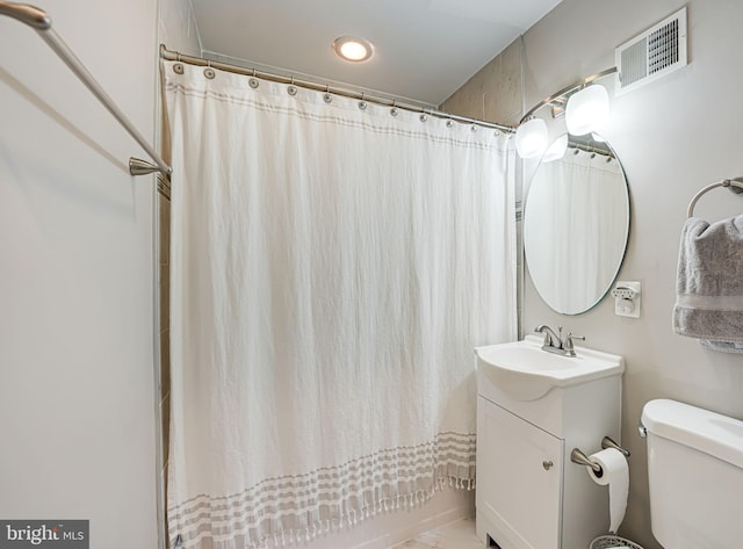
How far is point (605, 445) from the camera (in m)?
1.062
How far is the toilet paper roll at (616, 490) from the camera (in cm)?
100.8
